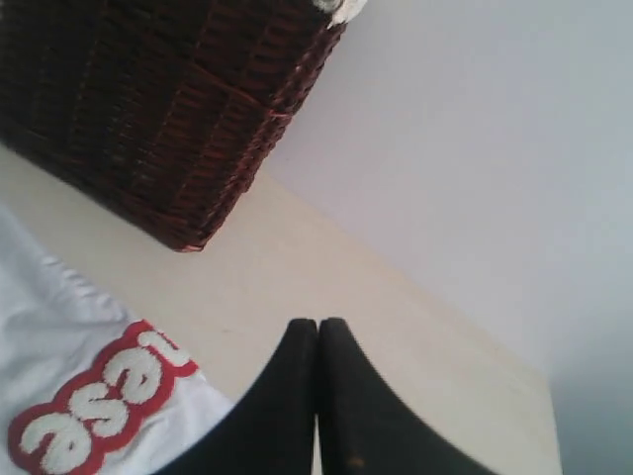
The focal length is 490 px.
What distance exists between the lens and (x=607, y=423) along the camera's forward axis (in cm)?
78.0

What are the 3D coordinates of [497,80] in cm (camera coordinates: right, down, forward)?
(21.7, -16.3, 58.2)

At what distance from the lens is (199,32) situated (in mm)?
421

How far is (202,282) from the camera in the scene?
54.4 centimetres

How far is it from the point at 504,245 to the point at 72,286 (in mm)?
544

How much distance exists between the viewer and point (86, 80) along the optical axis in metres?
0.468

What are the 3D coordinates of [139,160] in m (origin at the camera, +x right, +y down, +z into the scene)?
(-0.182, -0.059, 0.510)

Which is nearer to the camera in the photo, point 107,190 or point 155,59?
point 155,59

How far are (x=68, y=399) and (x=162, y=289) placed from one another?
0.507 feet

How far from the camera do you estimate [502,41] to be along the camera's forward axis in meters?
0.558

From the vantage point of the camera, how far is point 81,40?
17.59 inches

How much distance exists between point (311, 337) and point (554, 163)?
59.5 cm

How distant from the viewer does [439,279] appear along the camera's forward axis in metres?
0.753

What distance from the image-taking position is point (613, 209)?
24.15 inches

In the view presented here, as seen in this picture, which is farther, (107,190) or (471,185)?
(471,185)

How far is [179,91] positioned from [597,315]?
629mm

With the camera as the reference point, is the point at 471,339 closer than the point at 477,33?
No
